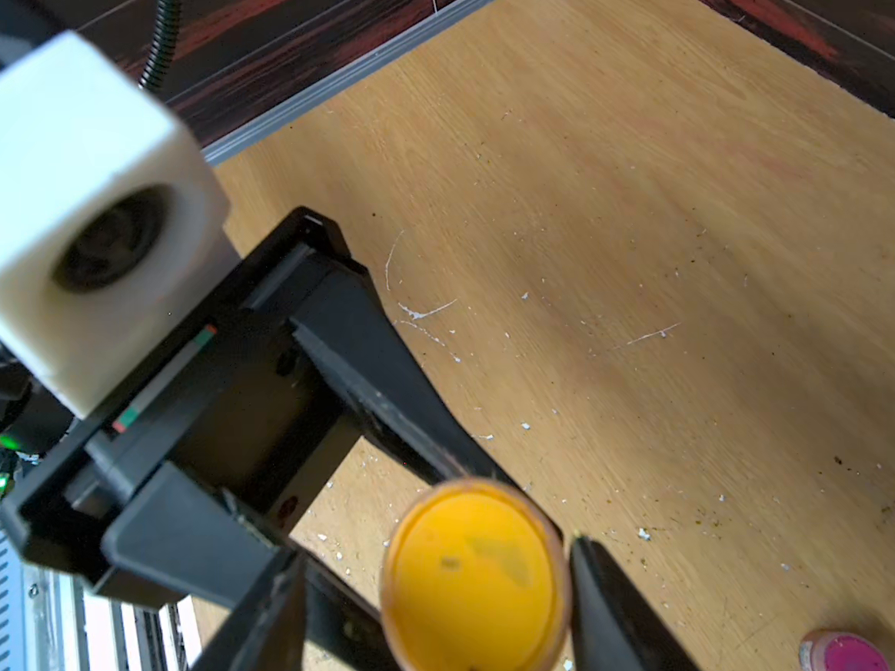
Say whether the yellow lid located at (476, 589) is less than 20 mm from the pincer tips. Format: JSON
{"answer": true}

